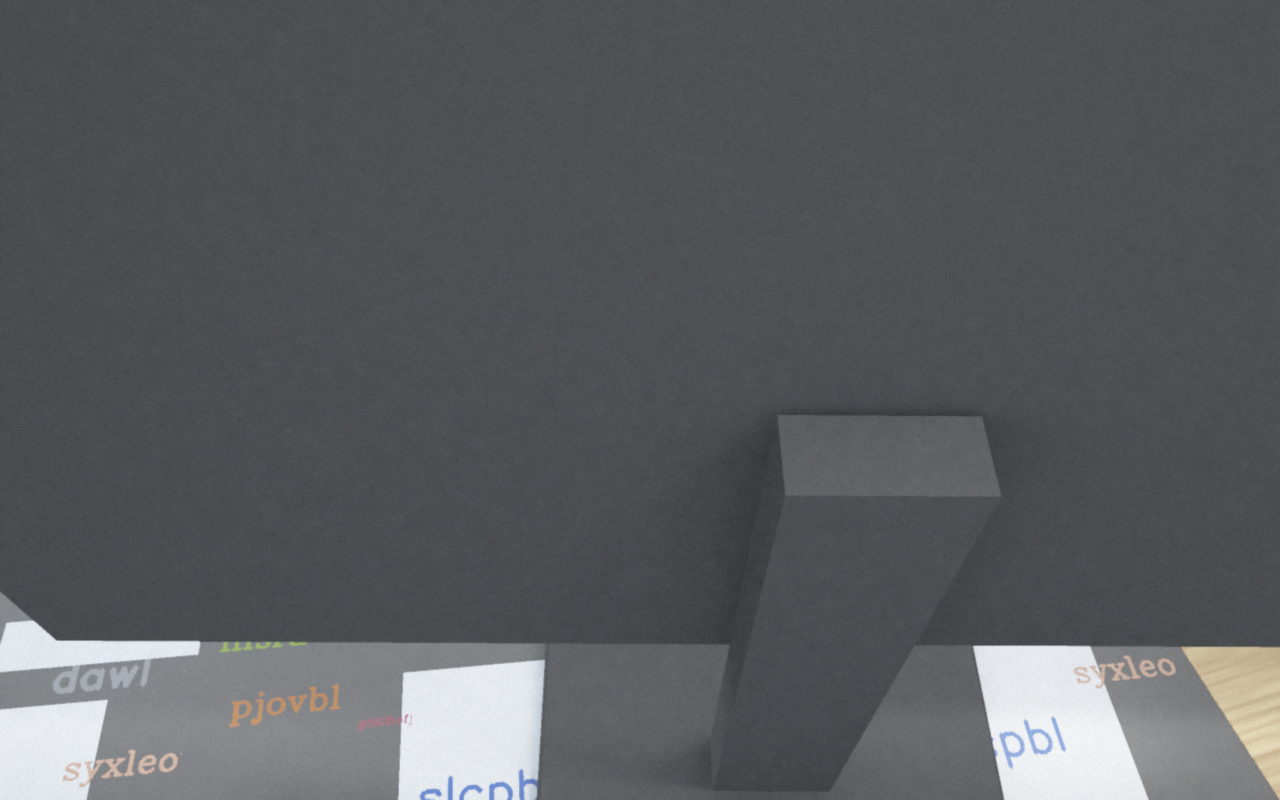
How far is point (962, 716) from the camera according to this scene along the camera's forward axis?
1.629 feet

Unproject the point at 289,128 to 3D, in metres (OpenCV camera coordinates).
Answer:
(-0.068, -0.053, 0.196)

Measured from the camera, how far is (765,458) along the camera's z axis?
11.47 inches

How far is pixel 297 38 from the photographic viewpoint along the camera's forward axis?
18.0 centimetres

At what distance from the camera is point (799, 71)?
0.19 m

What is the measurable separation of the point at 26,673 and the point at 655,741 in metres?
0.32

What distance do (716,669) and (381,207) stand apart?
14.06 inches

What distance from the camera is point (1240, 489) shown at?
305 millimetres

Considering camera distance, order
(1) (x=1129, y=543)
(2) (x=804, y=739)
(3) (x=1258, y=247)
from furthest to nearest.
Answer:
(2) (x=804, y=739)
(1) (x=1129, y=543)
(3) (x=1258, y=247)

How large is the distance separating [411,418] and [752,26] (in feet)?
0.48

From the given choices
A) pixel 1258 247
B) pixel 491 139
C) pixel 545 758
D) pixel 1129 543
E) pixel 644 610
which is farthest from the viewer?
pixel 545 758

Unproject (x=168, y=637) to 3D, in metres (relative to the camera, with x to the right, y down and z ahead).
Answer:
(-0.185, 0.093, 0.396)

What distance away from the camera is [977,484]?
259 mm

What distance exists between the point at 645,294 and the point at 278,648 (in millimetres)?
378

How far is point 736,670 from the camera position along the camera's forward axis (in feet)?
1.22

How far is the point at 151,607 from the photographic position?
1.225 feet

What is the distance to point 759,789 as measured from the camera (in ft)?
1.55

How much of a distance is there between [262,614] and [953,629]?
10.33 inches

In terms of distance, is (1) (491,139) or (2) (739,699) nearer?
(1) (491,139)

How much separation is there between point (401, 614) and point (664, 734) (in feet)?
0.56

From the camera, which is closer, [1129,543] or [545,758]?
[1129,543]

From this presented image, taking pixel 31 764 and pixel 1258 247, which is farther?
pixel 31 764

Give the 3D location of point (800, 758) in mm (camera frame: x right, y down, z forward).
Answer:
(69, 154, 434)
